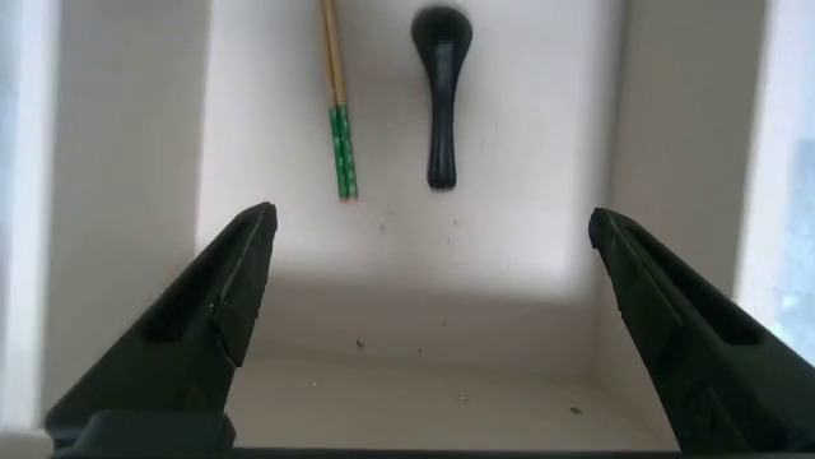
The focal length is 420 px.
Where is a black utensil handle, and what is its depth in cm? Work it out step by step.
Pixel: (442, 78)
Edges: (442, 42), (442, 189)
Size in the image = 189 − 42 = 147 px
Real size ≈ 11.3 cm
Distance = focal length × real size / size in the image = 420 × 11.3 / 147 = 32.3 cm
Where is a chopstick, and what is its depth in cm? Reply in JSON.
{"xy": [340, 126], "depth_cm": 33.6}
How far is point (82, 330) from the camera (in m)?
0.220
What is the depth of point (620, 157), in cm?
29.8
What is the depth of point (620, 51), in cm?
30.4
